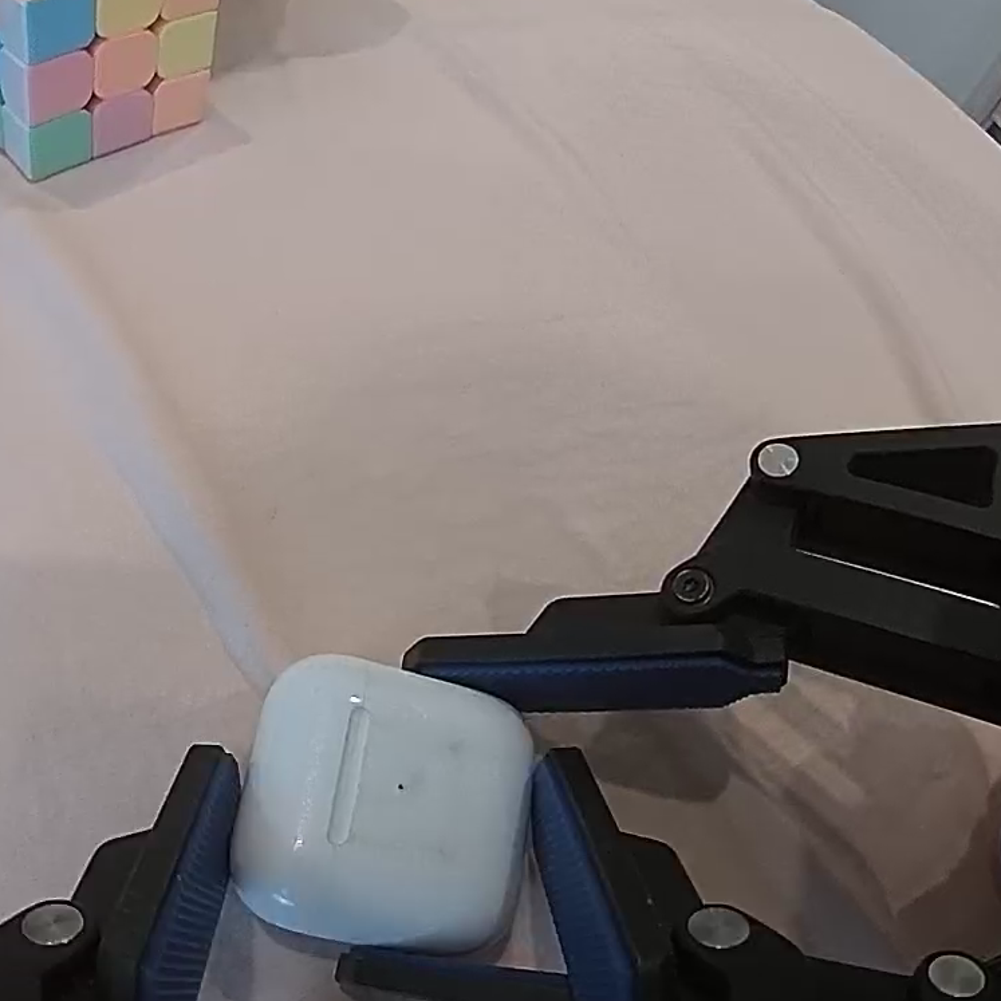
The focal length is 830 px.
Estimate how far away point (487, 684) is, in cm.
13.0
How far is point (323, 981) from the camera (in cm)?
12.2
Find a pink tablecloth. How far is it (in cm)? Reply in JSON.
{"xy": [237, 316], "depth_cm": 18.4}
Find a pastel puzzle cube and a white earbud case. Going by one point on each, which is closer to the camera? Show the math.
Pastel puzzle cube: pixel (86, 38), depth ≈ 16.5 cm
White earbud case: pixel (379, 822), depth ≈ 11.2 cm
Comparison: 11.2 < 16.5
Closer to the camera: white earbud case
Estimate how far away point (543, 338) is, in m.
0.20
